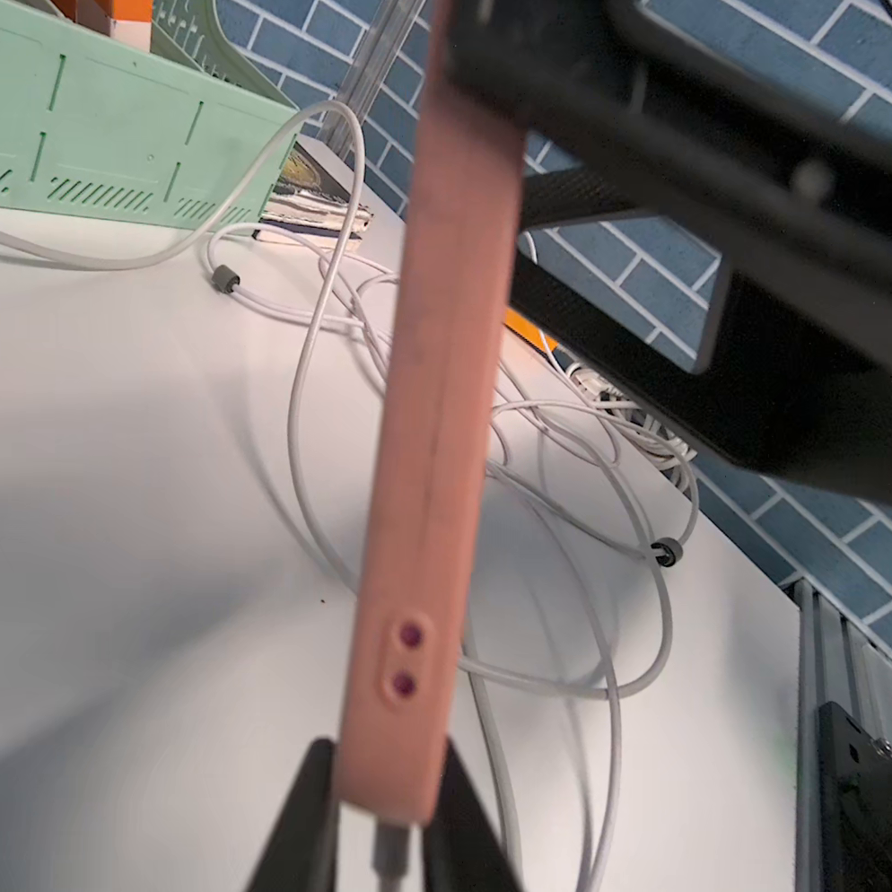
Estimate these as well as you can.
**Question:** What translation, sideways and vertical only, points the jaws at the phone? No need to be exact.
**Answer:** 1 cm to the right / 6 cm up

